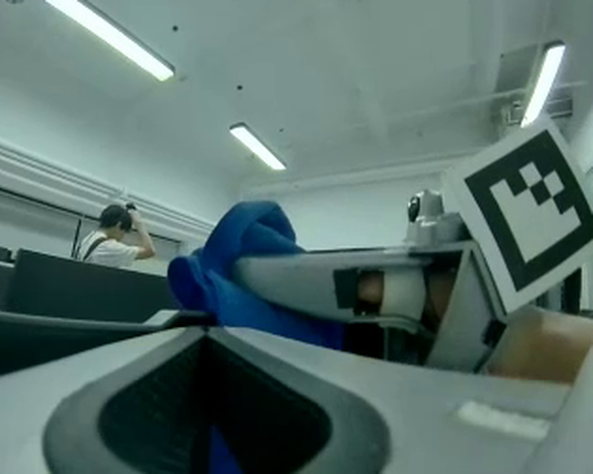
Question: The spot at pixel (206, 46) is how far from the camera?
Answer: about 2.31m

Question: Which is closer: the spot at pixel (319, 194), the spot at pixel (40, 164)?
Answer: the spot at pixel (40, 164)

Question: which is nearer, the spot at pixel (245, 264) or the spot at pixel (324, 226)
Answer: the spot at pixel (245, 264)

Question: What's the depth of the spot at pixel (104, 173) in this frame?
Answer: about 2.65m

